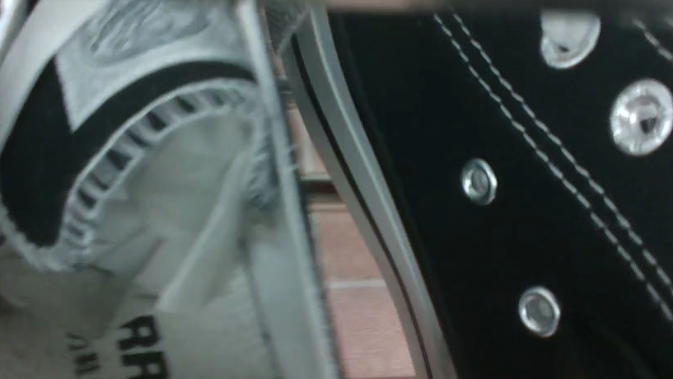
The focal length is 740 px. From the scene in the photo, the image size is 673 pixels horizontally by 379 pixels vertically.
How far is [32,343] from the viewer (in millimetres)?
148

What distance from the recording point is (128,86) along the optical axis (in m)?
0.109

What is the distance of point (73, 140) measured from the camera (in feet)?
0.359

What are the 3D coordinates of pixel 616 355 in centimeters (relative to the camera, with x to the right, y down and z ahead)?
(3.3, 1.9, 8.7)

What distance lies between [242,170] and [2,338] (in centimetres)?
6.7

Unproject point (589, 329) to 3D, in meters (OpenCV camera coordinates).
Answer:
(0.031, 0.017, 0.090)

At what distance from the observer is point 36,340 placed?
5.84 inches

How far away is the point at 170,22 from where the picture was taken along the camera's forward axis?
4.33 inches

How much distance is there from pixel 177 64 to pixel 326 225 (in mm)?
183

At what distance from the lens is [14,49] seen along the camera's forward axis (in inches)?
4.17

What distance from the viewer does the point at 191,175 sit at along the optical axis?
116 millimetres

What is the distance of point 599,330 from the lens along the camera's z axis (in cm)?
8.9

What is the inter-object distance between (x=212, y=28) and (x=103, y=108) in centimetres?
2.0

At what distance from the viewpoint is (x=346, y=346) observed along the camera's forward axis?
0.264 metres

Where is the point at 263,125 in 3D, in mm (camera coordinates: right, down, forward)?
(-11, -10, 115)
